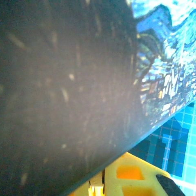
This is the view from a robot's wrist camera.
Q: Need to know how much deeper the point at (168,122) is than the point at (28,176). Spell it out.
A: fifty-nine centimetres
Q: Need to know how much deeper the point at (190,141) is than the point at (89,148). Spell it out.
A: fifty-five centimetres
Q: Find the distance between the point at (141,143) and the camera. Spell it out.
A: sixty-three centimetres
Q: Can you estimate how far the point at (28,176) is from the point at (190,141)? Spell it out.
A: sixty-eight centimetres
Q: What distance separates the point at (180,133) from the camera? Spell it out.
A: sixty-one centimetres
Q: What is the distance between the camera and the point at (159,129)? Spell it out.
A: sixty-three centimetres
